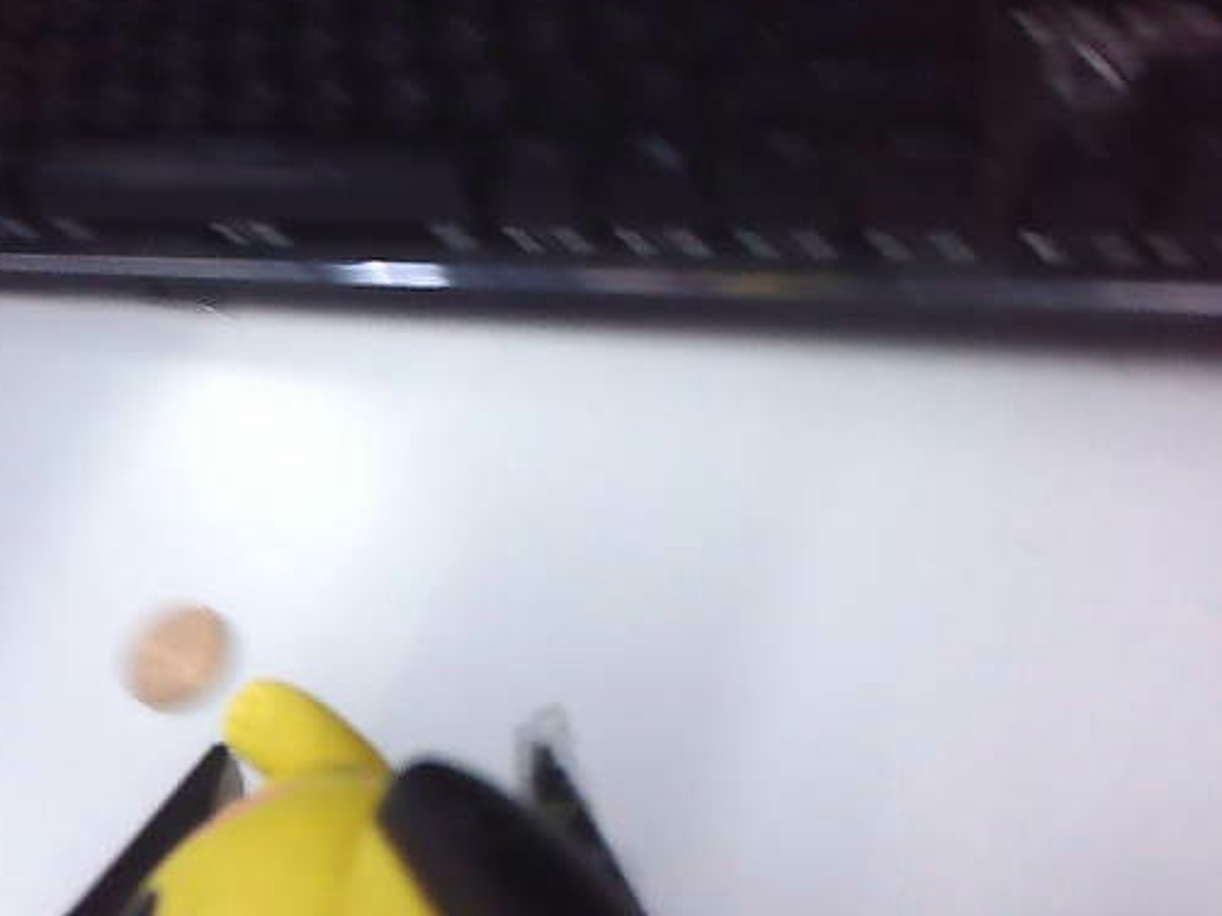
(1) Grasp planning: width of the brownish coin at pixel 180,649 (m)?
Solution: 0.020 m
(2) Quick one: depth of the keyboard at pixel 887,83 (m)?
Solution: 0.215 m
(3) So how far is the brownish coin at pixel 180,649 from the keyboard at pixel 887,83 (m)?
Solution: 0.175 m
